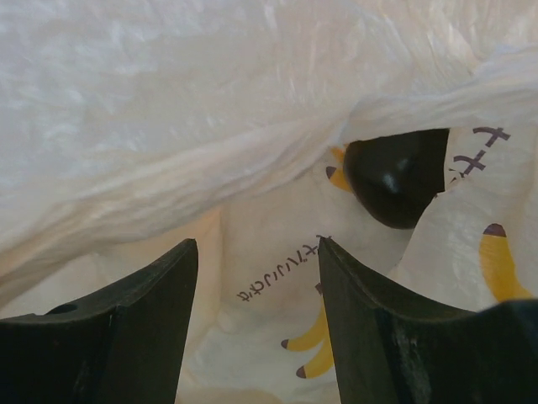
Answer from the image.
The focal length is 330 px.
1. Suppose I mirror this picture across its vertical axis. Would the bag at (166, 122) then appear on the left or right?
Right.
2. If the image were mirrored left to right before planning, on which side, right or left, would the glossy dark purple fake fruit at (392, 172) appear?
Left.
